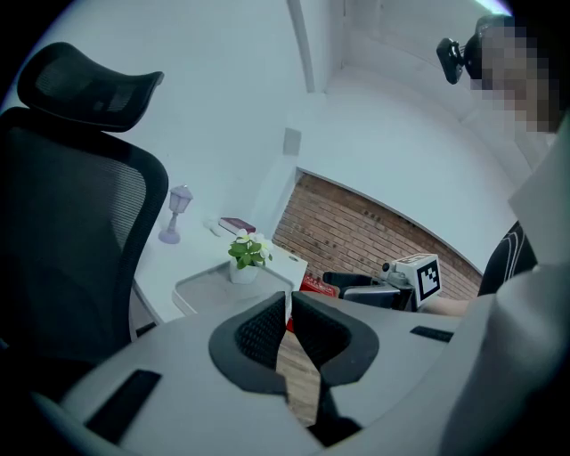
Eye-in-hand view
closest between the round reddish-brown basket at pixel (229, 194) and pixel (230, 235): No round reddish-brown basket visible.
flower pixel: (247, 254)
